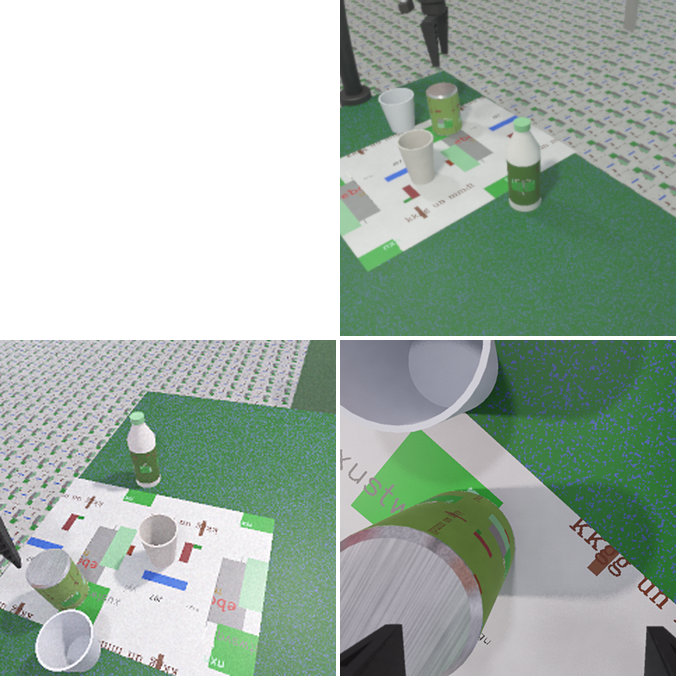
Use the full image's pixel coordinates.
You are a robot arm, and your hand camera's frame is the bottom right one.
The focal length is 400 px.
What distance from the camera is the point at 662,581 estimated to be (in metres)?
0.27

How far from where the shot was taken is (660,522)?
0.852 feet

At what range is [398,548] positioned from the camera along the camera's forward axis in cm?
17.0

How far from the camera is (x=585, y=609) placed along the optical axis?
0.913 ft

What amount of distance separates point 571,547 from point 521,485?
0.05m

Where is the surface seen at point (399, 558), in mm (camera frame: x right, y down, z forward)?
(-44, 20, 171)

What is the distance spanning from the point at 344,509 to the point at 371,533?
131 mm

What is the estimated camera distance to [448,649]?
175 millimetres

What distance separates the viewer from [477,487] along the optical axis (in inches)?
10.78

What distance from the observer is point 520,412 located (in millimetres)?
261

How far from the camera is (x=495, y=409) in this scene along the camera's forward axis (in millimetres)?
263

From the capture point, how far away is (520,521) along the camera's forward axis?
0.898 ft

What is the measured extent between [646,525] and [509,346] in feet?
0.48

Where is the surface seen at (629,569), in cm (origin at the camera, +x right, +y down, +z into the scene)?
(8.3, 4.2, 26.8)

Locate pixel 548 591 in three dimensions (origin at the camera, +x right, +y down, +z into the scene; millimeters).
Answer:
(29, 58, 280)
